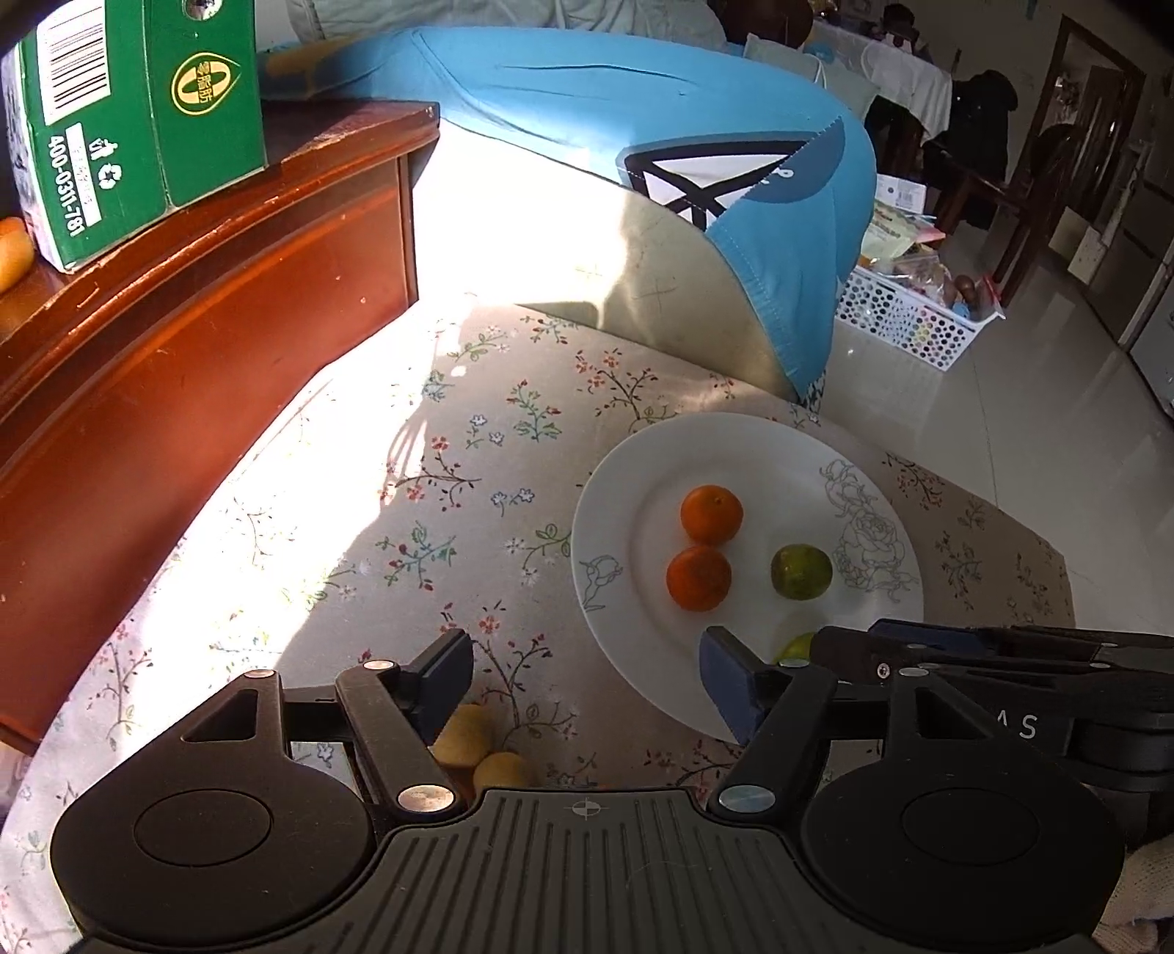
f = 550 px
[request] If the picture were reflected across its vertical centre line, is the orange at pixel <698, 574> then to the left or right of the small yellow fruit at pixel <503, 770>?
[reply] Left.
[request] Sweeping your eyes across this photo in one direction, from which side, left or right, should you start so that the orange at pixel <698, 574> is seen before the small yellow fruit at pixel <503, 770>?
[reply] Right.
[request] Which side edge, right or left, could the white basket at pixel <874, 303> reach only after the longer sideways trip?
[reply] Left.
